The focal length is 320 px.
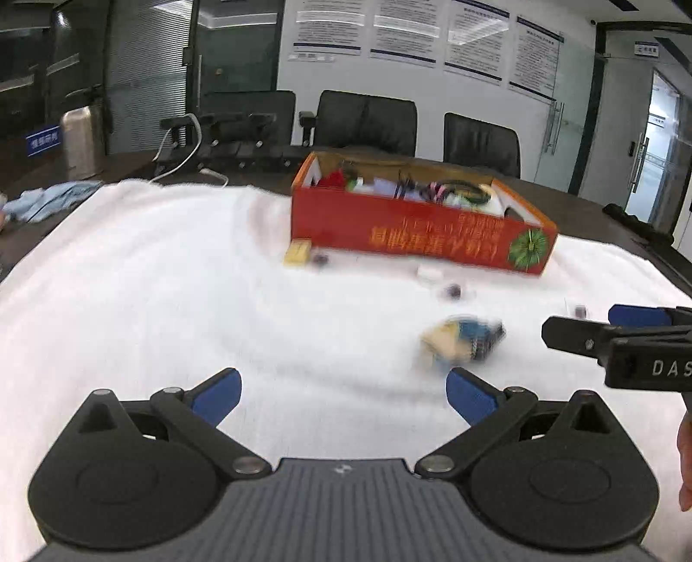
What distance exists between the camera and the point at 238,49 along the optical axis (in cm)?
224.3

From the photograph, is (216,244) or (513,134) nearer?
(216,244)

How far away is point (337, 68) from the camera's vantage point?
236.4 cm

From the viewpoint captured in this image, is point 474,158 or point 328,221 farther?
point 474,158

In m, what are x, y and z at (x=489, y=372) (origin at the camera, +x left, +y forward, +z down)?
(-0.111, 0.227, 0.063)

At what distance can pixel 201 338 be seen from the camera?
225 mm

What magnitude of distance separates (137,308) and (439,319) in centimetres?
26.8

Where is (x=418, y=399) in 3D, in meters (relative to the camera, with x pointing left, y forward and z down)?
(-0.048, 0.202, 0.071)

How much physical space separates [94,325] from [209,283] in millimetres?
118

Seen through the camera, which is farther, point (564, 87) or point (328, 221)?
point (564, 87)

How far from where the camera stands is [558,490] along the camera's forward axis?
0.04 meters

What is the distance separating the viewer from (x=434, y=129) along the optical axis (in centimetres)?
265.6

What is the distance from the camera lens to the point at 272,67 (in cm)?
236.9

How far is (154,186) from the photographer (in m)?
0.46

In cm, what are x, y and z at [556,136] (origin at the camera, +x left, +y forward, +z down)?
(-217.0, 252.0, -159.1)

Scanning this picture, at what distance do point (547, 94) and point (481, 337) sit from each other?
3.48 meters

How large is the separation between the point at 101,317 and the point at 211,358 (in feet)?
0.40

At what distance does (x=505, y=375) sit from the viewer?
22.4cm

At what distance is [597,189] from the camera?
2.78 meters

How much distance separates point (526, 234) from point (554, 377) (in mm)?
185

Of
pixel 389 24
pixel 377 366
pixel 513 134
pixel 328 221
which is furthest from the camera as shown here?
pixel 389 24

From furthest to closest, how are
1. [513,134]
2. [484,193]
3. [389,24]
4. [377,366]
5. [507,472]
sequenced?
1. [389,24]
2. [513,134]
3. [484,193]
4. [377,366]
5. [507,472]

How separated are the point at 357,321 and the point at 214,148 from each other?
0.58 metres
